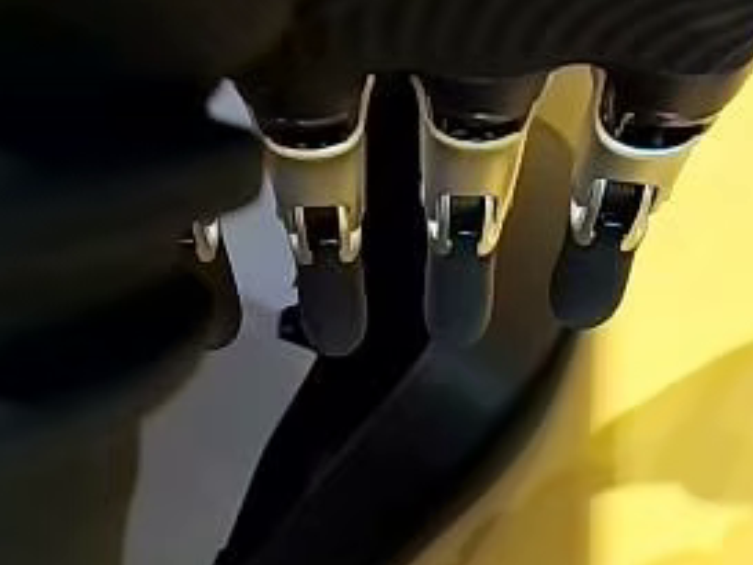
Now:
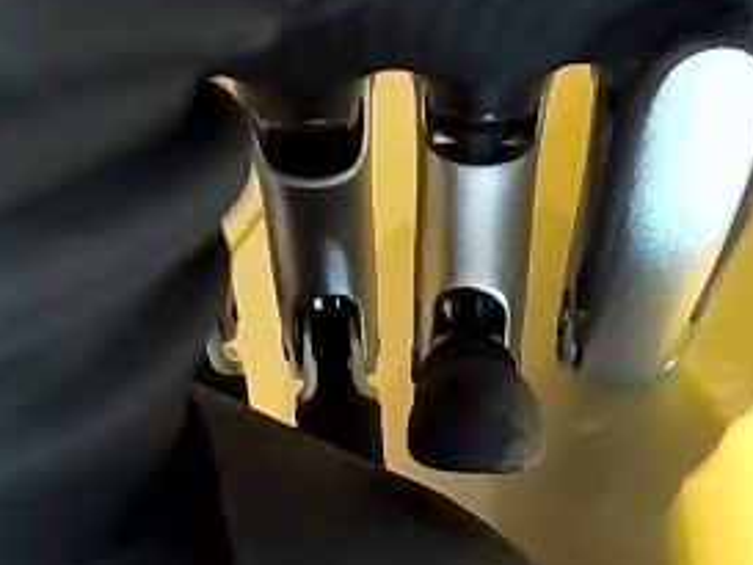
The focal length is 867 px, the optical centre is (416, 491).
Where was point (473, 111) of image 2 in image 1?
on the gripper
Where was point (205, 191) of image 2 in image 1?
on the gripper
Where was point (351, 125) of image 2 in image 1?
on the gripper
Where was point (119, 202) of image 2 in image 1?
on the gripper
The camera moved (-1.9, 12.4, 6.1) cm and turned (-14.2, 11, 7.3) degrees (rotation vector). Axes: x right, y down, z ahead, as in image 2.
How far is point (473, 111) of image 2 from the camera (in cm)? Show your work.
Same point in image 1: it moves with the camera, so can't triangulate
Depth ≈ 9.5 cm
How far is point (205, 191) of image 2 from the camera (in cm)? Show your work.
Same point in image 1: it moves with the camera, so can't triangulate
Depth ≈ 5.9 cm
